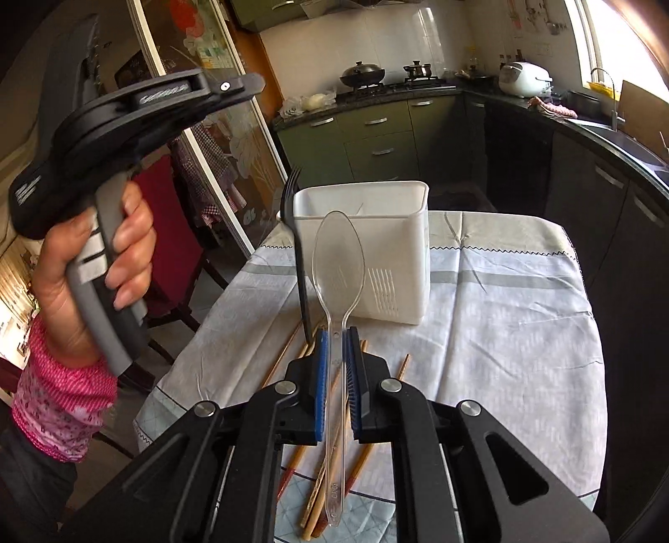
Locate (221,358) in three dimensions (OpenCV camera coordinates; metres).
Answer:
(-0.166, 0.123, 0.346)

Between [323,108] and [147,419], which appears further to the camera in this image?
[323,108]

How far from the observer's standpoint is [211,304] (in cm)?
158.8

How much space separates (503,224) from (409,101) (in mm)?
1363

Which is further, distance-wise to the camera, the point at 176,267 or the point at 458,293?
the point at 176,267

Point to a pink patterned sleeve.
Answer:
(62, 401)

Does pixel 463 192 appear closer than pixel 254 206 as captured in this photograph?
No

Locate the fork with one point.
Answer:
[299,250]

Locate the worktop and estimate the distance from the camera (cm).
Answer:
[522,334], 23.5 cm

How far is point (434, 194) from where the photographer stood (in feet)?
5.642

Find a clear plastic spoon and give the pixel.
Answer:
[338, 267]

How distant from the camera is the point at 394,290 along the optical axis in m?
0.258

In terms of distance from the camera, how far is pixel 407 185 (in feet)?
0.749

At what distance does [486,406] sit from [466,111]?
5.749 feet

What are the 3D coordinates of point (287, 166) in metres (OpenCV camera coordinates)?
(-0.317, -0.760, 1.668)

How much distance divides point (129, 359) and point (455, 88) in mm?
1880

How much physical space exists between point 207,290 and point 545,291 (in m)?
1.894

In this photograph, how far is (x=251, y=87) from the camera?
137 millimetres

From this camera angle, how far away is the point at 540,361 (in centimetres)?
20.5

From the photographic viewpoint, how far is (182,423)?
58mm

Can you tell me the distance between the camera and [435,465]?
46 millimetres
